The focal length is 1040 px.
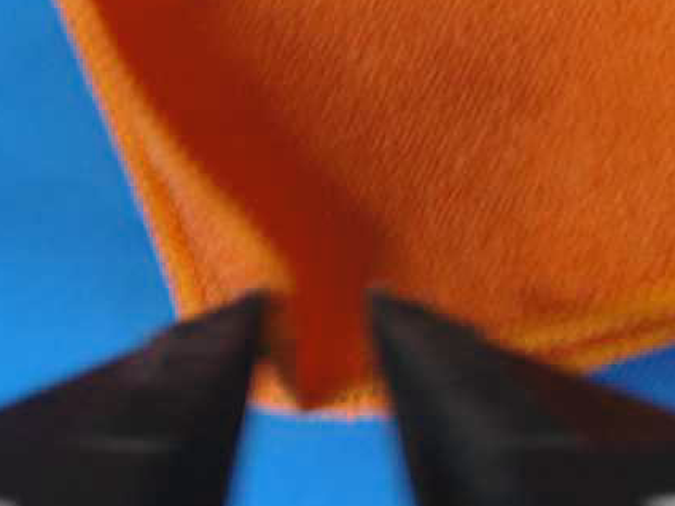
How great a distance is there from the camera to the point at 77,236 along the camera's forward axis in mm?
221

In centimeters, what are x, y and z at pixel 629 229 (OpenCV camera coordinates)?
(5.1, -0.4, 18.3)

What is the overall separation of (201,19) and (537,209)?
0.239ft

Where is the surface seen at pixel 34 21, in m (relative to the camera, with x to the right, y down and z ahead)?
(-0.065, -0.049, 0.219)

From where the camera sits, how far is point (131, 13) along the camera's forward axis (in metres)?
0.20

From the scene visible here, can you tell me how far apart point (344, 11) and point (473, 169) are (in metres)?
0.04

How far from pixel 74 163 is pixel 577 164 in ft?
0.34

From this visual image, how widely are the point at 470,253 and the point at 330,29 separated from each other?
5.0cm

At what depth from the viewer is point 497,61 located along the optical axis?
0.19 metres

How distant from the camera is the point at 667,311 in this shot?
0.18m

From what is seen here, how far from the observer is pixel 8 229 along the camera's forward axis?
0.23m

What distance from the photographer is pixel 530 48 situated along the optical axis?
7.46 inches

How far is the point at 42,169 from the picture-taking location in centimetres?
22.2

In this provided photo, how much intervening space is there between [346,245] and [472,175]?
27 mm

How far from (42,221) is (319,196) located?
6.8 centimetres

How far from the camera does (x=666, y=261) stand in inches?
7.13

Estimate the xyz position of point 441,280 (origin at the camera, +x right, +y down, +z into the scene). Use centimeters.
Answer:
(1.9, 0.5, 19.3)

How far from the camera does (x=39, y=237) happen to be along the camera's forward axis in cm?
22.4
